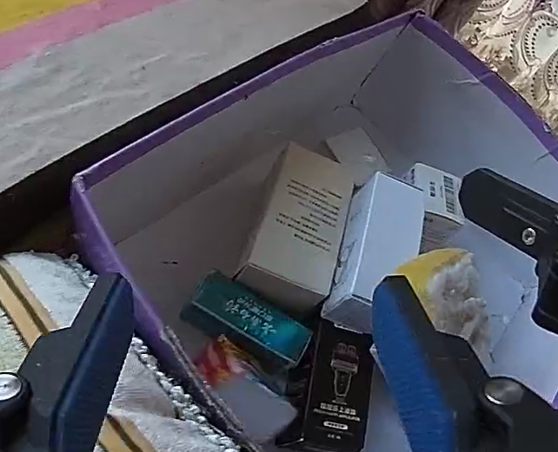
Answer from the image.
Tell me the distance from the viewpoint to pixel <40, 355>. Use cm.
Roughly 8.9 cm from the viewpoint.

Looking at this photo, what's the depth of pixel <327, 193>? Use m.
Roughly 0.335 m from the viewpoint.

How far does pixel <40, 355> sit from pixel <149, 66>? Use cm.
About 20.3 cm, straight-line.

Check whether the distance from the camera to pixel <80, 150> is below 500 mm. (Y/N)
Y.

